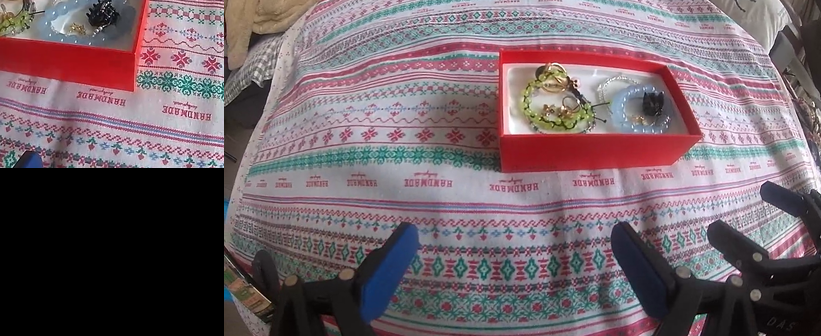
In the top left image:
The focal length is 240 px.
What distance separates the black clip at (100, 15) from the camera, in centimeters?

Maybe 18.7 centimeters.

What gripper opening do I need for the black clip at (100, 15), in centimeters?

2.4 centimeters, roughly.

